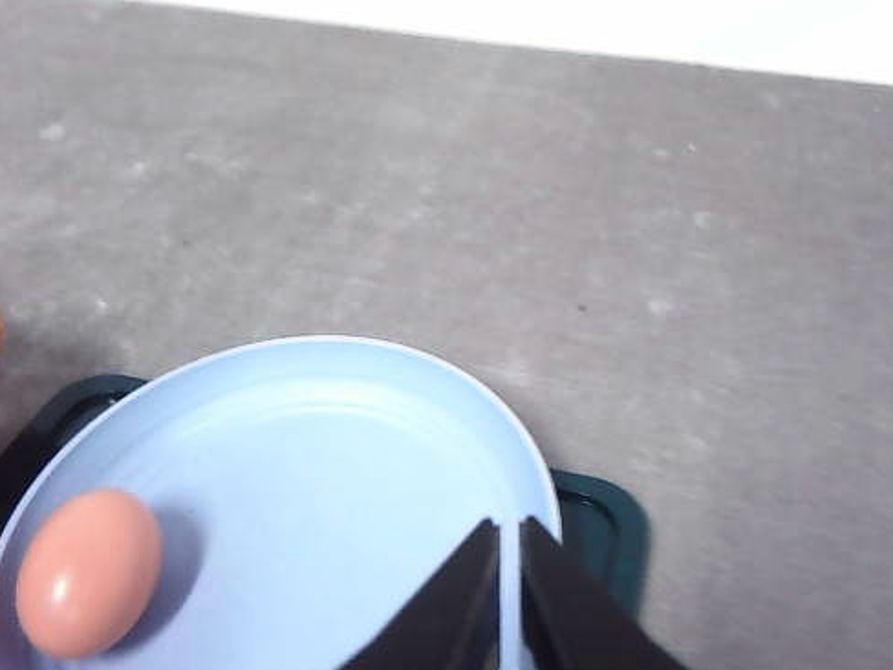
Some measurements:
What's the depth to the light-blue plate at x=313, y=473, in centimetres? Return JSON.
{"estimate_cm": 34.0}
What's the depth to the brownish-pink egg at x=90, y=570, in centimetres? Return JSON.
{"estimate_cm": 27.2}
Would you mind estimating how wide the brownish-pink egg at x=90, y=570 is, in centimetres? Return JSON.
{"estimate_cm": 4.3}
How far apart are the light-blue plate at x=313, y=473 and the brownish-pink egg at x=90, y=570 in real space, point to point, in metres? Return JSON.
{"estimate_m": 0.091}
